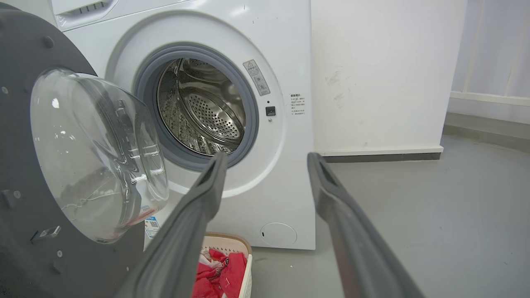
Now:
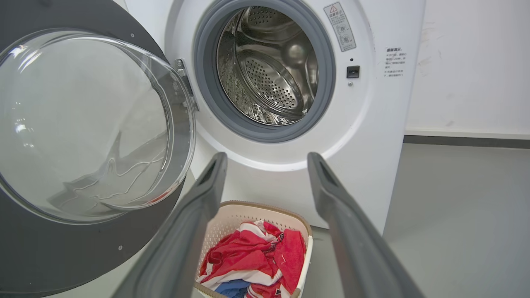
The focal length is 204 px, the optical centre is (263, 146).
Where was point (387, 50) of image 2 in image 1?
[291, 96]
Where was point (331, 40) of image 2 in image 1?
[251, 87]
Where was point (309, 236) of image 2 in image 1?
[249, 258]
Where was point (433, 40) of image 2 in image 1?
[343, 80]
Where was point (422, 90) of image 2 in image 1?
[341, 119]
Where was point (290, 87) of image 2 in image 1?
[232, 119]
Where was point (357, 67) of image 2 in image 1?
[273, 107]
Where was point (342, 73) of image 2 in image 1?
[263, 111]
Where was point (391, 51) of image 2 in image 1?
[294, 96]
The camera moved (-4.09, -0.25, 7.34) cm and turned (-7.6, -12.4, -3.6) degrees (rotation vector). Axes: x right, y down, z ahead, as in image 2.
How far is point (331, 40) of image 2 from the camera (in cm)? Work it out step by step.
In image 1: (251, 87)
Lens distortion: small
Corrected for the turn = (251, 87) rotated by (7.6, 12.4, 3.6) degrees = (301, 56)
Disparity in x = 301 − 331 = -30 px
Pixels from centre = 301 − 263 = 38 px
Depth = (focal length × move right − pixels from centre × move ahead) ÷ disparity = (204 × (-4.09) − 38 × 7.34) ÷ (-30) = (-834.36 − 278.92) ÷ (-30) = -1113.28 ÷ (-30) = 37.1 cm
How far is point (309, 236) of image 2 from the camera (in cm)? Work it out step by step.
In image 1: (249, 258)
Lens distortion: small
Corrected for the turn = (249, 258) rotated by (7.6, 12.4, 3.6) degrees = (287, 226)
Disparity in x = 287 − 309 = -22 px
Pixels from centre = 287 − 263 = 24 px
Depth = (focal length × move right − pixels from centre × move ahead) ÷ disparity = (204 × (-4.09) − 24 × 7.34) ÷ (-22) = (-834.36 − 176.16) ÷ (-22) = -1010.52 ÷ (-22) = 45.9 cm
